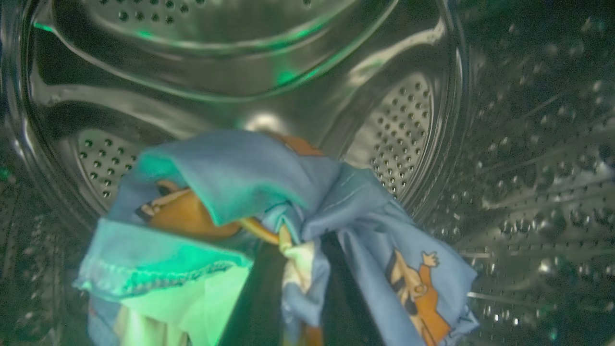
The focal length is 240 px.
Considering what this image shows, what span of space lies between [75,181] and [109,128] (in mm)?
80

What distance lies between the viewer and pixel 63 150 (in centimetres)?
24.4

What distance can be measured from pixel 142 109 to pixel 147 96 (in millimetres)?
16

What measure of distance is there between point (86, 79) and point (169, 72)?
0.08 meters

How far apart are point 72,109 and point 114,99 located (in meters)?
0.04

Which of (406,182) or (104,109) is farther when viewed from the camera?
(406,182)

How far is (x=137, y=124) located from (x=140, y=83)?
0.04 meters

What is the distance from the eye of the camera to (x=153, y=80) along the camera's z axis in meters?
0.23

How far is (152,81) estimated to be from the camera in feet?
0.77

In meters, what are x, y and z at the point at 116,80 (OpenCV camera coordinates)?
(-0.197, -0.108, 0.228)

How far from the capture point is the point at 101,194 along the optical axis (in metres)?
0.28

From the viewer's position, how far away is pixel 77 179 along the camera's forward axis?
0.26m

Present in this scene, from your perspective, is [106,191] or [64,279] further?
[106,191]

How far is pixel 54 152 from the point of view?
9.39 inches

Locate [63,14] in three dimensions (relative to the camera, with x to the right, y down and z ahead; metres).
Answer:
(-0.224, -0.156, 0.192)

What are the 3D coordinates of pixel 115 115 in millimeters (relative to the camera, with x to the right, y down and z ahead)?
(-210, -76, 244)

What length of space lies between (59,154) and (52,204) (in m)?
0.06

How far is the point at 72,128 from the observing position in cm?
23.9

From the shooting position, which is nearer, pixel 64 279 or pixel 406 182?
pixel 64 279

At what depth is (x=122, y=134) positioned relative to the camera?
0.26 m

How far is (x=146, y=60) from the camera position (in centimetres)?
22.5
